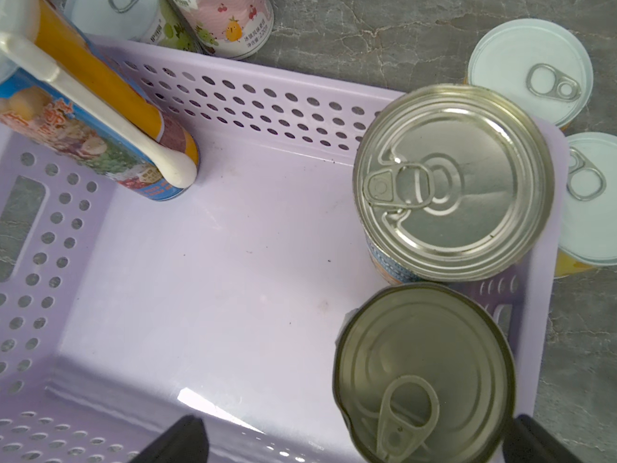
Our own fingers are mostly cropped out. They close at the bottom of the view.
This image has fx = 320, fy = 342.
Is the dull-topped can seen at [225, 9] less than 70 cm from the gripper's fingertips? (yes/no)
Yes.

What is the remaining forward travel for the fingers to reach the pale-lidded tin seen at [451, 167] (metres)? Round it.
Close to 0.08 m.

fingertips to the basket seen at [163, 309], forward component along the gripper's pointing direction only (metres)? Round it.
0.15 m in the pointing direction.

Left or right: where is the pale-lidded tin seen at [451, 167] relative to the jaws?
That's right.

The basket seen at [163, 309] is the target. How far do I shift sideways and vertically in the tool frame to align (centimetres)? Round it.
To line the gripper up with the basket seen at [163, 309] in its own frame, it should move 15 cm left and 6 cm down.

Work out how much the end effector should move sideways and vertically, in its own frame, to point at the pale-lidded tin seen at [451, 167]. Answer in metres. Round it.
The gripper should go 0.04 m right and 0.06 m up.

